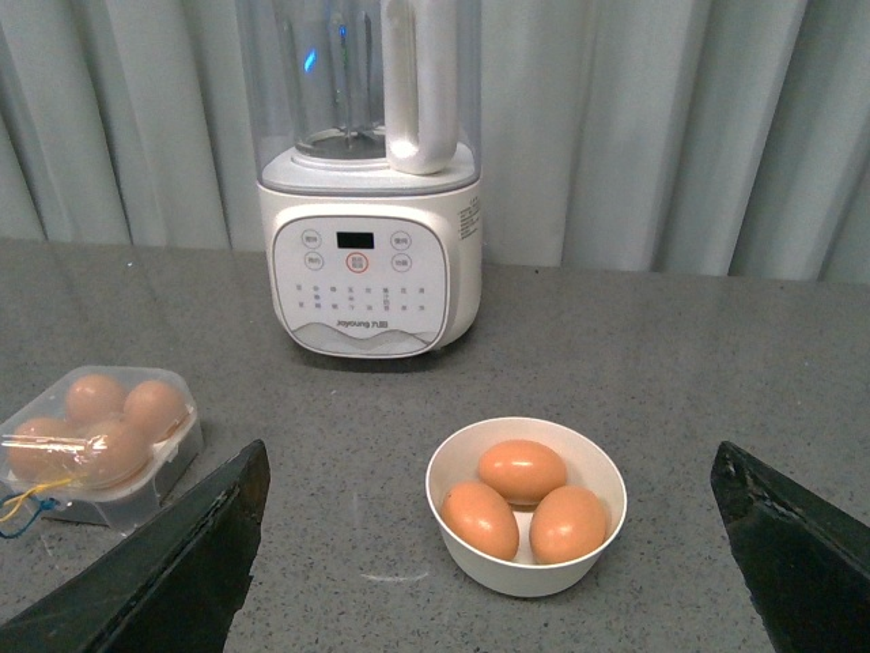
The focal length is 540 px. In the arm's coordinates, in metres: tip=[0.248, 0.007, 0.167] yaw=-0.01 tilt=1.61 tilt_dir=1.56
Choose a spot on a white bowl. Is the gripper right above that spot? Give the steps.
White bowl: at (518, 577)
Spot straight below the gripper: below the picture
Gap right in the picture ≈ 0.033 m
Gap up in the picture ≈ 0.117 m
Picture right, in the arm's axes = (cos(yaw), sin(yaw)) = (cos(-0.01), sin(-0.01)) = (1.000, -0.010)
Picture up, in the arm's axes = (-sin(yaw), cos(yaw)) = (0.010, 1.000)
Move = gap right × picture right + gap up × picture up = 0.033 × (1.000, -0.010) + 0.117 × (0.010, 1.000) = (0.034, 0.117) m
New position = tip + move = (0.248, 0.007) + (0.034, 0.117) = (0.282, 0.124) m
Distance to move = √(0.034² + 0.117²) = 0.122 m
Lined up (within 0.02 m)? 0.122 ≥ 0.02, so no
